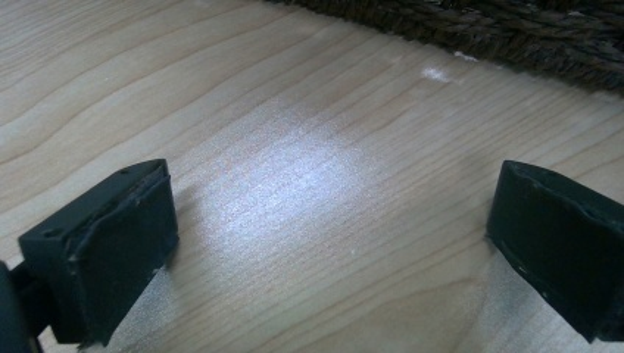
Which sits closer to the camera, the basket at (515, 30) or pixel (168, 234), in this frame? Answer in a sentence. Pixel (168, 234) is the nearer one.
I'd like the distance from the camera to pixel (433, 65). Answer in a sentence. It's about 11.8 cm away.
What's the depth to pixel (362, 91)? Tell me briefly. Around 11.4 cm.
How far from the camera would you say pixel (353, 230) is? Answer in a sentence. I'd estimate 9.9 cm.
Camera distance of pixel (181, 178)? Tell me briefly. Approximately 10.3 cm.
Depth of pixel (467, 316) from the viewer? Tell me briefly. Around 9.1 cm.
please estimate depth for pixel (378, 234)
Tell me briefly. 9.8 cm, roughly.
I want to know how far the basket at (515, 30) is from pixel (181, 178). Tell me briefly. Looks like 12.3 cm.
